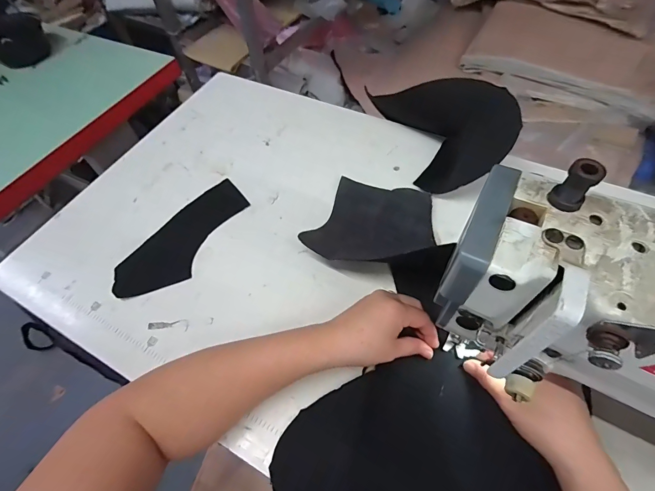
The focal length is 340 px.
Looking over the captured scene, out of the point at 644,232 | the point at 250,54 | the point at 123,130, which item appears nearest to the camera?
the point at 644,232

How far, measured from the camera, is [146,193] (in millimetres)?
532

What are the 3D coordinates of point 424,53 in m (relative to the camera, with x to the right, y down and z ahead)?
(0.436, -0.869, 1.555)

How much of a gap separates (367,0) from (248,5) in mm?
1251

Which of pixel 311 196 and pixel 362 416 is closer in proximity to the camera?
pixel 362 416

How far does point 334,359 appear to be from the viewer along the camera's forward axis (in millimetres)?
330

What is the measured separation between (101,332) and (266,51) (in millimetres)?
922

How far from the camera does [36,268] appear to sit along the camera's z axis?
0.471 m

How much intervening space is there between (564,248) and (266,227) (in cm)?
37.4

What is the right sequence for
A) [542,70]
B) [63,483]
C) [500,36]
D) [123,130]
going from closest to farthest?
[63,483] → [123,130] → [542,70] → [500,36]

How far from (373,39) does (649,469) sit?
6.171 feet

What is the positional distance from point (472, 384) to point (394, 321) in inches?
4.29

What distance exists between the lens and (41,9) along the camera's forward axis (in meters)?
1.636

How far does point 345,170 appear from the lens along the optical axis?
53.5 centimetres

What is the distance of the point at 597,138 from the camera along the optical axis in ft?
3.859

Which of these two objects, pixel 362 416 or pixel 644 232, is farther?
pixel 362 416

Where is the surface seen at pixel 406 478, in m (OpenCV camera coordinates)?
(0.072, 0.213, 0.314)

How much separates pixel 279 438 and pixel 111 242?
1.147 feet

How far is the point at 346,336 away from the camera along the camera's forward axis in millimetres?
334

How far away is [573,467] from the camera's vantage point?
0.267 metres

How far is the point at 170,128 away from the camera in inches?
24.03

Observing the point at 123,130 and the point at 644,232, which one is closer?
the point at 644,232

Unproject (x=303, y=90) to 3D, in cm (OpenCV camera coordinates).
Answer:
(-10.3, -66.0, 146.2)
